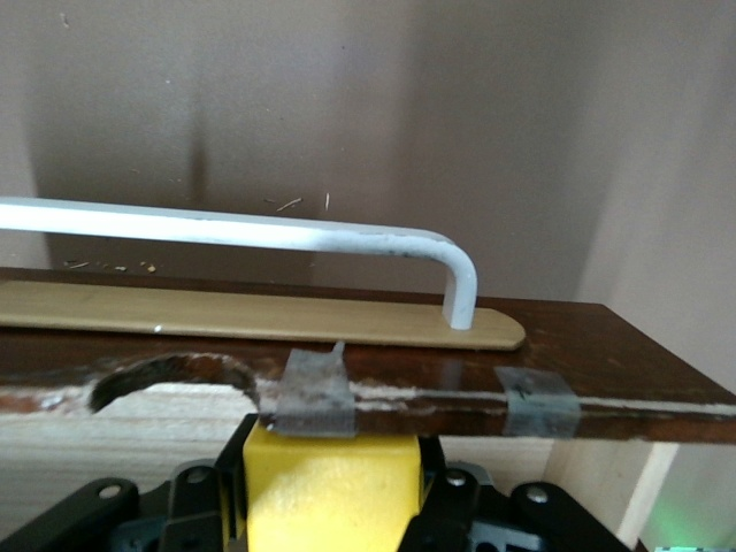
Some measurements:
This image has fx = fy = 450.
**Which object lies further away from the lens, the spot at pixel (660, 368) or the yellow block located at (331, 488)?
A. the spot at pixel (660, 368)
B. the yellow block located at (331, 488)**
A

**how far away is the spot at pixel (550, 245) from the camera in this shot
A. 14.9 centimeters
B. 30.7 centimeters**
B

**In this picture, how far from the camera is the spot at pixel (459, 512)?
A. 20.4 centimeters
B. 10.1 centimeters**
B

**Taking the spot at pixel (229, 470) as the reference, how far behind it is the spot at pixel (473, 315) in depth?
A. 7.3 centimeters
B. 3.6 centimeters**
B

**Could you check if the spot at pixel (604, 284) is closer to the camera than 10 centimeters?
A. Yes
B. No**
B

